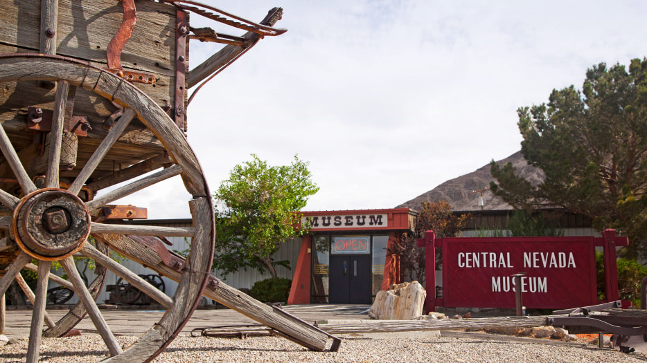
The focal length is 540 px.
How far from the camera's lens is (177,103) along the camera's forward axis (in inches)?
182

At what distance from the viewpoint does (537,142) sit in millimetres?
22266

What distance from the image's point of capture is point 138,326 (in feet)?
31.8

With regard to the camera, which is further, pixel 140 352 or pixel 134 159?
pixel 134 159

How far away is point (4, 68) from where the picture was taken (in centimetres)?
346

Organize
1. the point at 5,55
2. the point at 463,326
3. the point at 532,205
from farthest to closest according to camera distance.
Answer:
the point at 532,205 > the point at 463,326 > the point at 5,55

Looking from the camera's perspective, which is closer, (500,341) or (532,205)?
(500,341)

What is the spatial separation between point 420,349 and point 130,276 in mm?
3236

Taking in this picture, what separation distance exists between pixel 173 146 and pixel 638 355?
228 inches

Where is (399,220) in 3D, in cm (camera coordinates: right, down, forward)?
(248, 127, 1775)

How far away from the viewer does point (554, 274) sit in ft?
39.2

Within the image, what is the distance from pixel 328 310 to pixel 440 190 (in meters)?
57.8

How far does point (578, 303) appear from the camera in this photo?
11.8m

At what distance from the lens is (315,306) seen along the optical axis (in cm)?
1647

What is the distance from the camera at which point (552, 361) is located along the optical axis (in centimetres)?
536

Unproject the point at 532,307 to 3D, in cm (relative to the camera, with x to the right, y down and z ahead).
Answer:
(455, 275, 1183)

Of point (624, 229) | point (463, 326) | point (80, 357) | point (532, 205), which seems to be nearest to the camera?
point (80, 357)

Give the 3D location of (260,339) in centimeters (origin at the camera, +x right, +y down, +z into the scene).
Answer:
(-71, 178, 608)

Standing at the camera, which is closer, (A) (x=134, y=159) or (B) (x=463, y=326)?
(A) (x=134, y=159)

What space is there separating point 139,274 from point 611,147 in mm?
17881

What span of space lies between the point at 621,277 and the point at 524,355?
29.2 feet

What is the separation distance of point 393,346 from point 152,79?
3834mm

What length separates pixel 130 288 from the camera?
1922 cm
